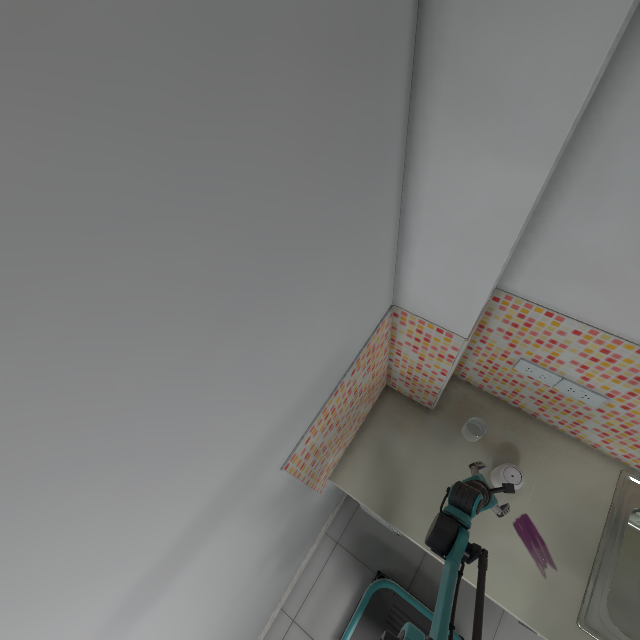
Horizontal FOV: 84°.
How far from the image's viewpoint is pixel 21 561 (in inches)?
11.36

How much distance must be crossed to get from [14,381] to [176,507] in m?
0.32

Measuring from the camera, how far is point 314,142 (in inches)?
14.28

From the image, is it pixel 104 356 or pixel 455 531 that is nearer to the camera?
pixel 104 356

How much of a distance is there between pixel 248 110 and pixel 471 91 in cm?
32.1

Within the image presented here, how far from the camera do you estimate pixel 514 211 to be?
534 millimetres

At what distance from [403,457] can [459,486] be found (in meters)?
0.43

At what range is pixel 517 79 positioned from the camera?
40.7 centimetres

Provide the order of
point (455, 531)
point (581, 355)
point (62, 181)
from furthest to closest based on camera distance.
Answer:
point (581, 355) → point (455, 531) → point (62, 181)

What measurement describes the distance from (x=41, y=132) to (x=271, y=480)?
0.72 m

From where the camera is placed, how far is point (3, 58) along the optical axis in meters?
0.15

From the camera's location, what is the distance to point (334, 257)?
0.52 metres

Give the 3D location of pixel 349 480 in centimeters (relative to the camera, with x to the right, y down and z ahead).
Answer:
(10.7, 58.0, 128.5)

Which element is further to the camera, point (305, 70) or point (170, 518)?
point (170, 518)

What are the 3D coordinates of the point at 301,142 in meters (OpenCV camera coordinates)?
(-0.018, -0.173, 0.346)

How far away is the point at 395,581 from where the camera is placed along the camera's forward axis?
1.73 metres

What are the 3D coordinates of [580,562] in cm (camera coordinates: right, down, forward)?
(79.6, 74.1, 108.7)

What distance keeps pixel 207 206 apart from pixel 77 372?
0.512 ft

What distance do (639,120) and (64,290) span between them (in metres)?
0.73

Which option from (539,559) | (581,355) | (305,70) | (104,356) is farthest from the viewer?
(539,559)

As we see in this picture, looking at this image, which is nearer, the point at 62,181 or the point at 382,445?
the point at 62,181

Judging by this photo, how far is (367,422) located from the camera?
4.531 feet

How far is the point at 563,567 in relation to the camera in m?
1.09
